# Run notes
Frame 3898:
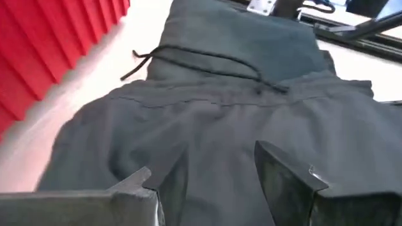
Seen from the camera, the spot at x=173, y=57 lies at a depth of 294 mm.
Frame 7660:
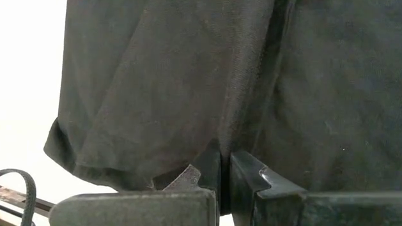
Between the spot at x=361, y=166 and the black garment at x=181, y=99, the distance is 103 mm.
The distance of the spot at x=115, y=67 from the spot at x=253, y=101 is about 97 mm.
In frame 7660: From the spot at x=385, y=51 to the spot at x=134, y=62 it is 138 mm.
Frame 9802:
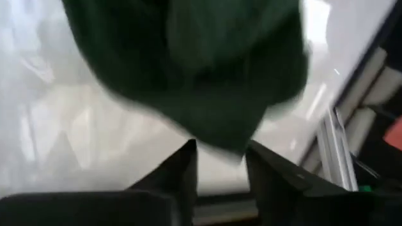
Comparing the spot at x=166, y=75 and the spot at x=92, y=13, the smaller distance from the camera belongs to the spot at x=92, y=13.
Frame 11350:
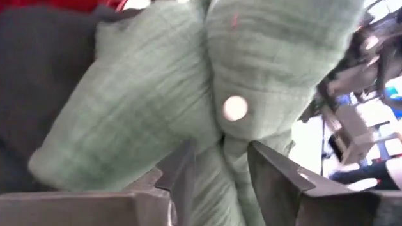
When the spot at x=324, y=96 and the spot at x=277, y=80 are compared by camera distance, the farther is the spot at x=324, y=96.
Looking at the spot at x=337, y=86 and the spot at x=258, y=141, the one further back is the spot at x=337, y=86.
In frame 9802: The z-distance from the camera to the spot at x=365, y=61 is 196 mm.
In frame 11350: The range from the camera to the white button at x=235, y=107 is 106 mm.
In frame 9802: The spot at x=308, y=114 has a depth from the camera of 212 mm.
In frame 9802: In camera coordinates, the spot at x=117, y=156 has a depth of 169 mm.
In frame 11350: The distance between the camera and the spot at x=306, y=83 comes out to 107 mm.
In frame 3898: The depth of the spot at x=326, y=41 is 432 mm.
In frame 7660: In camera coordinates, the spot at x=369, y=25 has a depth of 101 mm.
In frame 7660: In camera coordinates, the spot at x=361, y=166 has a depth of 103 mm.
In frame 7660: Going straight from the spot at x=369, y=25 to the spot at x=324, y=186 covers 84 mm.
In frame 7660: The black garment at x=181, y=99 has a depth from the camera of 127 mm.
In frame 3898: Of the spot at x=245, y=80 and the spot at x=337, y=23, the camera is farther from the spot at x=337, y=23.
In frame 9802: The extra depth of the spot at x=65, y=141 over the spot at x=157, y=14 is 21 mm.
